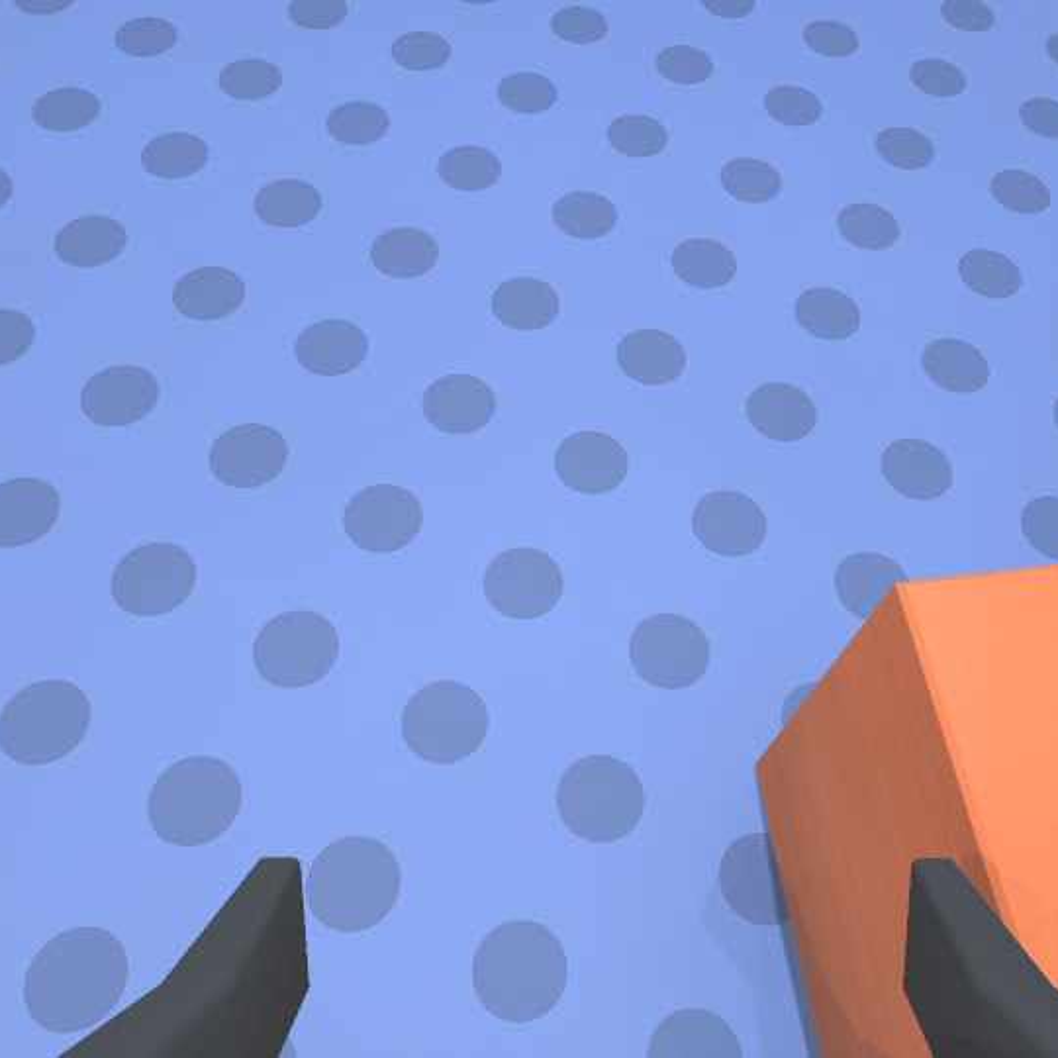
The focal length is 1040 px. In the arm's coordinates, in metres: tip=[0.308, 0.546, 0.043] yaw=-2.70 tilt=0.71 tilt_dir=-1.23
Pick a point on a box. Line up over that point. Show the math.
Box: at (1039, 808)
Spot straight below the gripper: (563, 993)
Error right in the image ≈ 0.048 m
Error up in the image ≈ 0.013 m
Image right, in the arm's axes = (cos(yaw), sin(yaw)) = (cos(-2.70), sin(-2.70)) = (-0.904, -0.427)
Image up, in the arm's axes = (-sin(yaw), cos(yaw)) = (0.427, -0.904)
Move = error right × image right + error up × image up = 0.048 × (-0.904, -0.427) + 0.013 × (0.427, -0.904) = (-0.038, -0.032) m
Target = tip + move = (0.308, 0.546) + (-0.038, -0.032) = (0.270, 0.514) m
Distance to move = √((-0.038)² + (-0.032)²) = 0.050 m
Lined up to begin with (within 0.02 m)? 0.050 ≥ 0.02, so no
